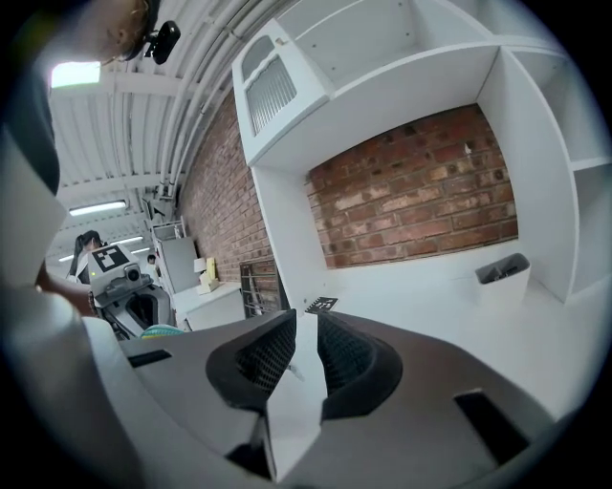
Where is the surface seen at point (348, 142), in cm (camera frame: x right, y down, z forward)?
(14.1, -32.6, 41.7)

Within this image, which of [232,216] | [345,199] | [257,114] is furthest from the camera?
[232,216]

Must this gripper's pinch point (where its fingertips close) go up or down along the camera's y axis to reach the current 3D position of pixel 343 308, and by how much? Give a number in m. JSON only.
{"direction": "down", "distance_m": 0.153}

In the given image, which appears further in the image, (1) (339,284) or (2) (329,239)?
(2) (329,239)

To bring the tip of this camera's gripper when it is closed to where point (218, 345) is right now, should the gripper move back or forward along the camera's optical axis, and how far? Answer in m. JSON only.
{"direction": "back", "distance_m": 0.062}

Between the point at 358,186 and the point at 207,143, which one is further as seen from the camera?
the point at 207,143

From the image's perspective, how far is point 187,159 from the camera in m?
1.76

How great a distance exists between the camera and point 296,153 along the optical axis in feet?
1.37

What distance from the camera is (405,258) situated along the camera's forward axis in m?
0.48

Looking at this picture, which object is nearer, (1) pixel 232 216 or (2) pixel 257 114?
(2) pixel 257 114

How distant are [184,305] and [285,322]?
148.0 centimetres

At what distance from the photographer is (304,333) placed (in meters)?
0.35

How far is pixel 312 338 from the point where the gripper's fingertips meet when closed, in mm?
288

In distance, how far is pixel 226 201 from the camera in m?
1.18

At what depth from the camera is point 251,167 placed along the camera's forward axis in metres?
0.41

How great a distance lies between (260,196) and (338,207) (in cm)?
33.1

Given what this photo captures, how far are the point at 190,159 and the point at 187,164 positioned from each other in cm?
22.1

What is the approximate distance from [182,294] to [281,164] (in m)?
1.93

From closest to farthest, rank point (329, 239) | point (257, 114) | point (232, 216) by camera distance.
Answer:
1. point (257, 114)
2. point (329, 239)
3. point (232, 216)

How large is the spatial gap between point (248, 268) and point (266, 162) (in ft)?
2.88

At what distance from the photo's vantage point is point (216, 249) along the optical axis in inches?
59.77

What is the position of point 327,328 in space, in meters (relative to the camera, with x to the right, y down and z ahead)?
(0.015, 0.059, 0.088)

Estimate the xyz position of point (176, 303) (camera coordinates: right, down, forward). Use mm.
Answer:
(-1277, 619, 1076)

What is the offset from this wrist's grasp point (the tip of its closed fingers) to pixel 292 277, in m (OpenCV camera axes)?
(-0.037, 0.065, 0.345)

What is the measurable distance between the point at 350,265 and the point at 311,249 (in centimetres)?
20.2

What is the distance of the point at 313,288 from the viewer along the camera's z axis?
517mm

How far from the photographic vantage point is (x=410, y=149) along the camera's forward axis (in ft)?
1.27
